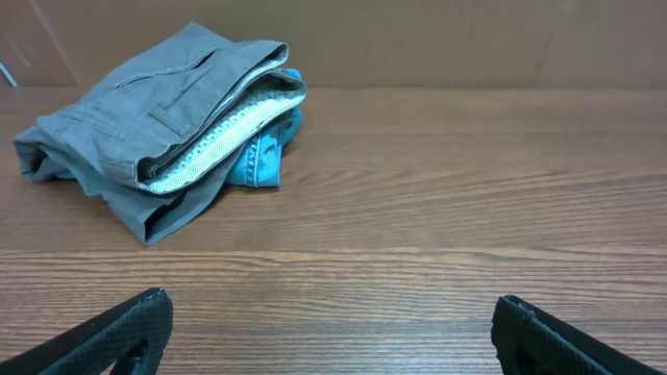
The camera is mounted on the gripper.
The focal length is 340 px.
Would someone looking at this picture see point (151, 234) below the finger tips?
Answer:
no
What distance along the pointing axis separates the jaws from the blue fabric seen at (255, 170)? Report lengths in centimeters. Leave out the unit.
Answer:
26.3
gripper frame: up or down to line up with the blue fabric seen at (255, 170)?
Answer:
down
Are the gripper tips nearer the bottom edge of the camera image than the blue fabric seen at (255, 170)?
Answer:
yes
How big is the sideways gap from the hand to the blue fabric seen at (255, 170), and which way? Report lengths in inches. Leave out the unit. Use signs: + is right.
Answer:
-3.3
